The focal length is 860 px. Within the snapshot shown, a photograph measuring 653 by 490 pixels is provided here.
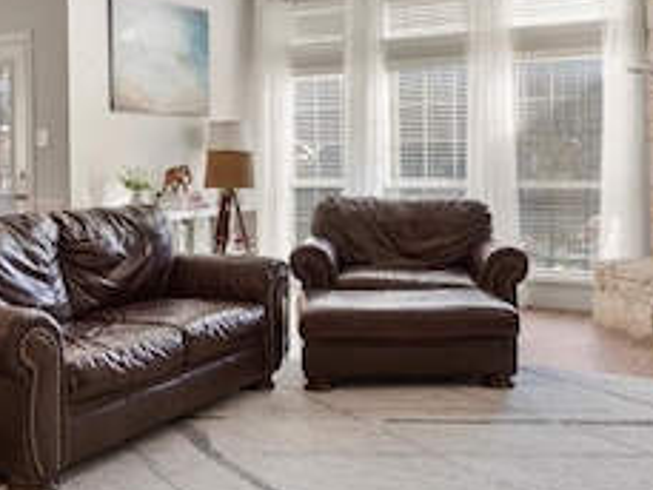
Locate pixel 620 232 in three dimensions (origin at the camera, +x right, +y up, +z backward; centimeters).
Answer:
(201, 11, -601)

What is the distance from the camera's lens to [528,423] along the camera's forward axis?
152 inches

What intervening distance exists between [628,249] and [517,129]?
4.03ft

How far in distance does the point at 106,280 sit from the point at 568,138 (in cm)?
379

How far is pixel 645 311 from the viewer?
17.9 feet

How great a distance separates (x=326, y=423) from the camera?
384 centimetres

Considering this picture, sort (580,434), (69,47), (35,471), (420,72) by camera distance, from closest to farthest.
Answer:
1. (35,471)
2. (580,434)
3. (69,47)
4. (420,72)

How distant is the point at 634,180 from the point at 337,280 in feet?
7.67

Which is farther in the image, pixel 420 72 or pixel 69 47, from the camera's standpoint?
pixel 420 72

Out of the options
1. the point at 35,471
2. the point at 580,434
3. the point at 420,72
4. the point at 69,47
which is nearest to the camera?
the point at 35,471

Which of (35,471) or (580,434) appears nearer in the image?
(35,471)

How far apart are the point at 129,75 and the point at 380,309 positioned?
3064 millimetres

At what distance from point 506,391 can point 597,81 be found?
116 inches

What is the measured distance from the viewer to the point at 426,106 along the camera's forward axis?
6.94 m

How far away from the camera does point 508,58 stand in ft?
21.1

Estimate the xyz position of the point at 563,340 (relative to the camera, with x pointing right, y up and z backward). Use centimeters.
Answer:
(145, -57, -547)

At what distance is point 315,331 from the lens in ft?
13.9

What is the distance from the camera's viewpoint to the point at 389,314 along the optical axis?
422 centimetres

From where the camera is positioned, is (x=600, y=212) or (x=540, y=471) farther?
(x=600, y=212)

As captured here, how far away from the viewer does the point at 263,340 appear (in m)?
4.25

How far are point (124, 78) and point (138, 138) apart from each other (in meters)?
0.47

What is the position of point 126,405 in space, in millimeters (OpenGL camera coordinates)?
(-780, -611, -3364)

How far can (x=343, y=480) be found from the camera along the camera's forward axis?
10.5 feet
